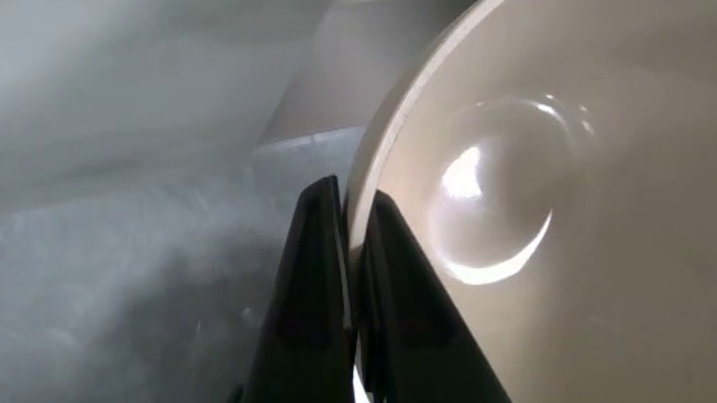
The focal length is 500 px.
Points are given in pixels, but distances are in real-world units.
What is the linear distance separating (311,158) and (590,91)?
1.792 feet

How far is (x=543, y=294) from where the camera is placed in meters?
0.179

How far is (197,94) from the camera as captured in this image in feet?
1.060

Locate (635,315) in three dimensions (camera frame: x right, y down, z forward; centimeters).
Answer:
(9.0, 3.8, 17.0)

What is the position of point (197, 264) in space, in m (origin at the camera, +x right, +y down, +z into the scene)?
(-0.208, 0.081, 0.617)

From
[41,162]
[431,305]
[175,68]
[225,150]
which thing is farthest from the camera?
[225,150]

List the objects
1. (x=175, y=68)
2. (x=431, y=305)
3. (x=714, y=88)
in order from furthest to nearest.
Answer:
(x=175, y=68) > (x=714, y=88) > (x=431, y=305)

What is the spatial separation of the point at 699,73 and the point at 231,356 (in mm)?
583

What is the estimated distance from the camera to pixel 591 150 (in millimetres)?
179

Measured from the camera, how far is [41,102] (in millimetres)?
256

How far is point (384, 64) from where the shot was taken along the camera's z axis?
2.016 ft

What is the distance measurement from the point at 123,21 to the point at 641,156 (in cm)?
21.1

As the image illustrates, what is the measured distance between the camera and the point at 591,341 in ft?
0.558

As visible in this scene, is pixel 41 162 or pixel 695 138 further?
pixel 41 162

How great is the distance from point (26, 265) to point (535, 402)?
588 mm

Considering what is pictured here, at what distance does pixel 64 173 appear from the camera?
386 millimetres

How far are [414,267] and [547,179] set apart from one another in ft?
0.354

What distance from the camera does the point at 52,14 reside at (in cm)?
18.9

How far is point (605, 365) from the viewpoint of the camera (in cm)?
16.5

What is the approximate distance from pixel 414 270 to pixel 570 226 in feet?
0.372

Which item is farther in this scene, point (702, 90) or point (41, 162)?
point (41, 162)

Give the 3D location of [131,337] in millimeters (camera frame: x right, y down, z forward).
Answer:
(-280, 167, 576)

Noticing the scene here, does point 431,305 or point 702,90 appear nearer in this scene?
point 431,305
